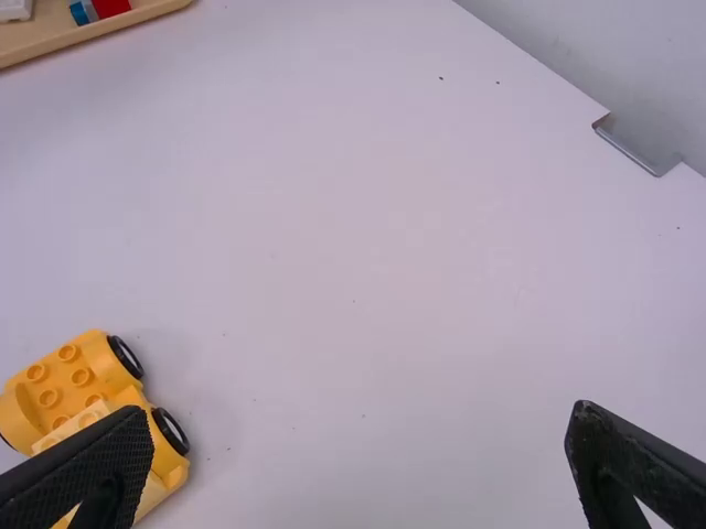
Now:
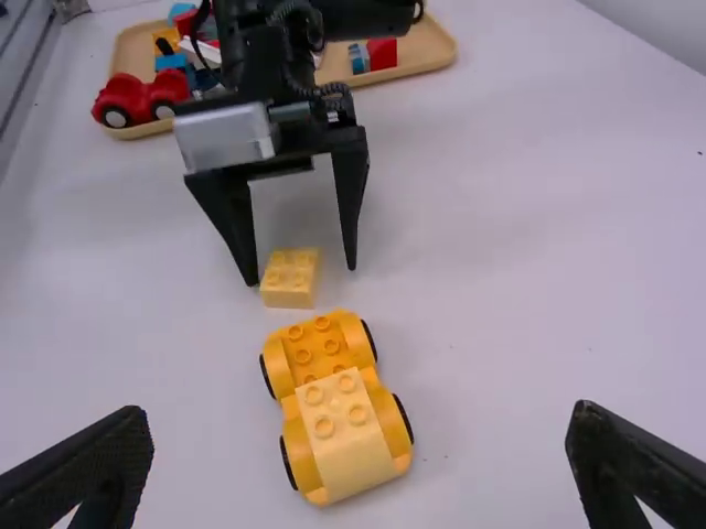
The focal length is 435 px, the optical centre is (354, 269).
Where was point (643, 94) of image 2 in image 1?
[392, 21]
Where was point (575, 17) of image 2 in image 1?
out of view
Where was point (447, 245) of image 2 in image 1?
[210, 223]
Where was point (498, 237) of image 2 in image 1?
[261, 203]
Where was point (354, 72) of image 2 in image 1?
[77, 22]
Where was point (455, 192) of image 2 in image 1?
[213, 160]
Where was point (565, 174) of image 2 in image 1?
[323, 121]
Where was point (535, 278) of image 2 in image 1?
[300, 240]
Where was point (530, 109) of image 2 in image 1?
[285, 50]
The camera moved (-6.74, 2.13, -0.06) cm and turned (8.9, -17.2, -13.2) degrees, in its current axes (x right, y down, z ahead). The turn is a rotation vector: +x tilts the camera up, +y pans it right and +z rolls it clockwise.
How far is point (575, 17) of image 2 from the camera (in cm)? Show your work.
Same point in image 1: out of view, so can't triangulate
Estimated depth ≈ 51.1 cm
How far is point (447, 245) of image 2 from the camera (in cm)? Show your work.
Same point in image 1: (210, 223)
Lens distortion: small
Corrected for the turn = (210, 223) rotated by (-8.9, 17.2, 13.2) degrees = (351, 276)
Parallax in x = 351 - 447 = -96 px
Pixels from centre = 351 - 354 = -3 px
Depth = (focal length * move right - pixels from centre * move ahead) / parallax = (435 * (-6.74) - (-3) * (-0.06)) / (-96) = (-2931.9 - 0.18) / (-96) = -2932.08 / (-96) = 30.5 cm
